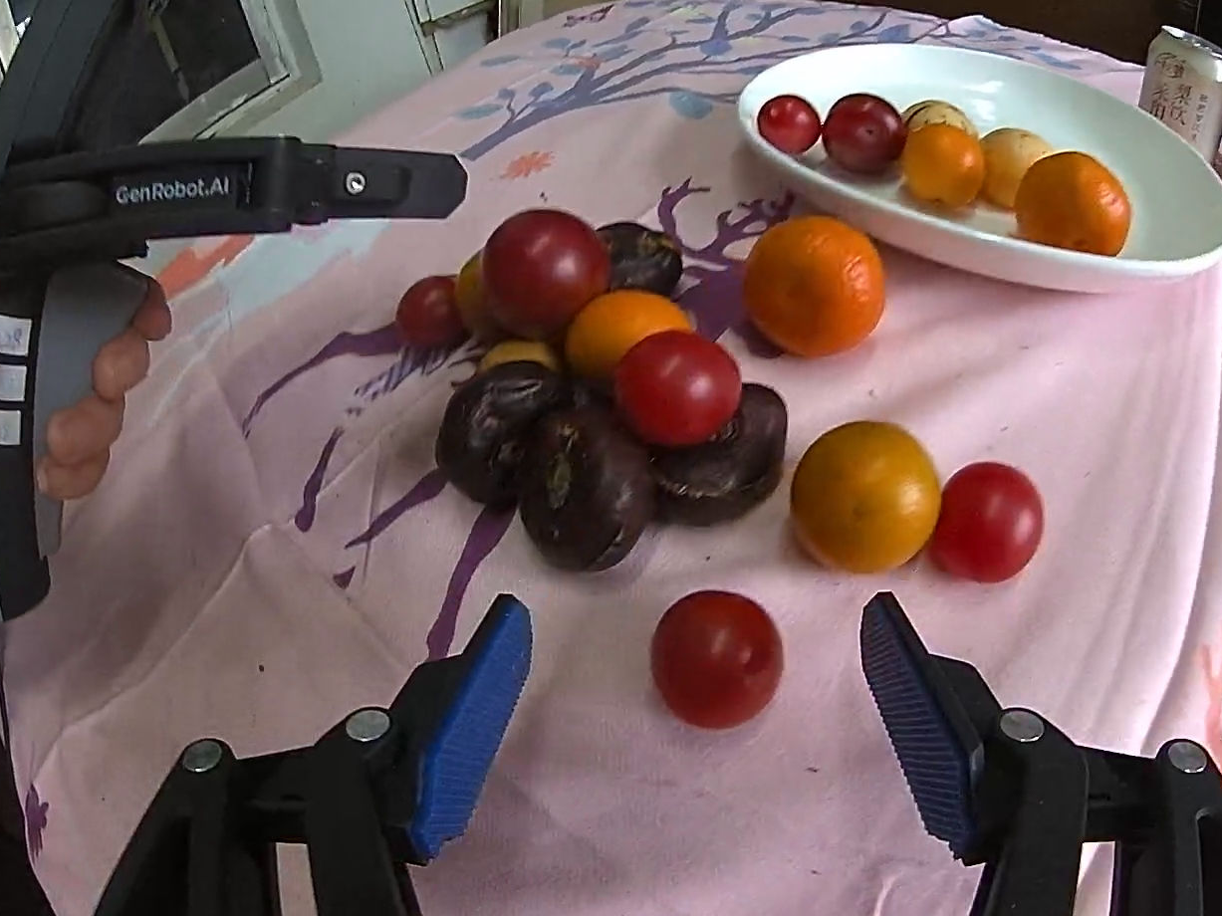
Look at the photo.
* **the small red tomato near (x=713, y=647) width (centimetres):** 3
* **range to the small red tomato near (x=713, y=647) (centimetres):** 12
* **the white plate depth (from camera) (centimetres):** 21
